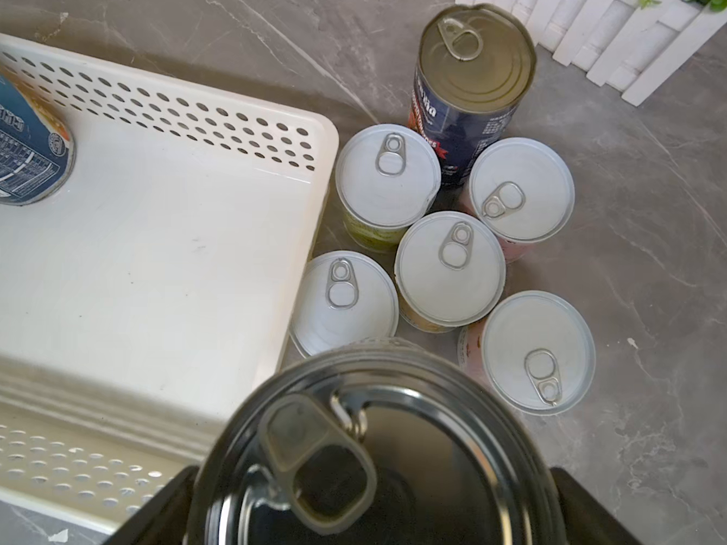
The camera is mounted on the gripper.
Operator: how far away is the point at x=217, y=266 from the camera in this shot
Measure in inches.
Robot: The point at x=217, y=266 sits about 12.2 in away.
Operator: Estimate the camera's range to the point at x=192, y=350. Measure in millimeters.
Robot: I'd estimate 296 mm.
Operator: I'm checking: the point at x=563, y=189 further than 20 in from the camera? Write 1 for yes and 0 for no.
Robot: 0
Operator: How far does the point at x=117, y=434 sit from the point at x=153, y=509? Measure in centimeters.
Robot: ~26.2 cm
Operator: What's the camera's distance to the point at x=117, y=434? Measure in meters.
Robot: It's 0.284 m away.
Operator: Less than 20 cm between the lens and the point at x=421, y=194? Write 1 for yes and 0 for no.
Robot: 0
